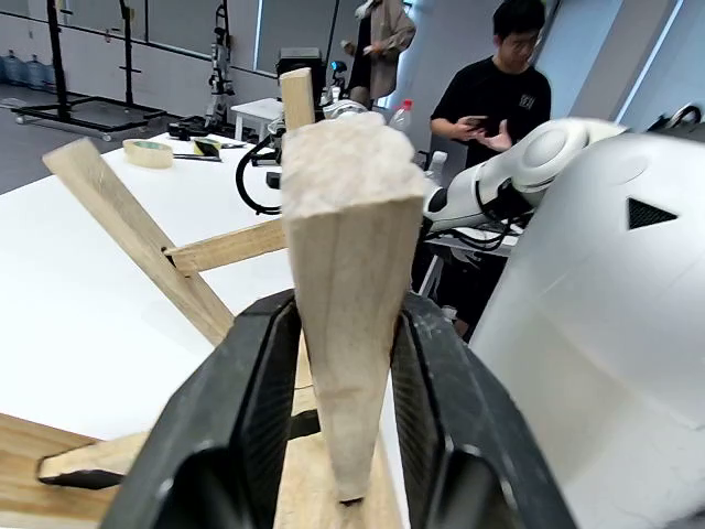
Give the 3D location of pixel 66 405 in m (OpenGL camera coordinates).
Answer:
(-0.258, -0.112, -0.301)

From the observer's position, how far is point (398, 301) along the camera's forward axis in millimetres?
79

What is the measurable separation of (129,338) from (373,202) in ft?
1.375

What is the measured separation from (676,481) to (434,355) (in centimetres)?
25.6

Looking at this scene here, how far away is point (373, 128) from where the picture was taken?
0.269 ft

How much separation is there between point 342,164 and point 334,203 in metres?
0.014

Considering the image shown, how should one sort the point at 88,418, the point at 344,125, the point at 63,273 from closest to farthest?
the point at 344,125, the point at 88,418, the point at 63,273

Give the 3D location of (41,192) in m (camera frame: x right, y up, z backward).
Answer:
(-0.586, 0.168, -0.625)

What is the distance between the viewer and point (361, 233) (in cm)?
6.7

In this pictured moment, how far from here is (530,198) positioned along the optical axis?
35.9 centimetres

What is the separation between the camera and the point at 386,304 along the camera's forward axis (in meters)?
0.079

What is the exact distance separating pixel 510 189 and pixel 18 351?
1.779 ft

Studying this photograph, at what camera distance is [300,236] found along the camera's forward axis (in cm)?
6.6

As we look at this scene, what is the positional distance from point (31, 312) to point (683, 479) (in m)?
0.605

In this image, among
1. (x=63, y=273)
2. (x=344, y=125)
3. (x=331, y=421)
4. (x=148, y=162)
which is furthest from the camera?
(x=148, y=162)

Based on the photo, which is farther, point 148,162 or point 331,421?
point 148,162

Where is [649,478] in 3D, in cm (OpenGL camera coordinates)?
(19.1, -12.6, -21.1)

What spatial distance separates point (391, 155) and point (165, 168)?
3.281 feet

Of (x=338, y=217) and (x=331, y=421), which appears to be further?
(x=331, y=421)

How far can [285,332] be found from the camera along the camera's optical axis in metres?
0.081

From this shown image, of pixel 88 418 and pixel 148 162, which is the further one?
pixel 148 162

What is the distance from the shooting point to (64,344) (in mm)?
355

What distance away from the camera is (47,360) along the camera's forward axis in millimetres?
334
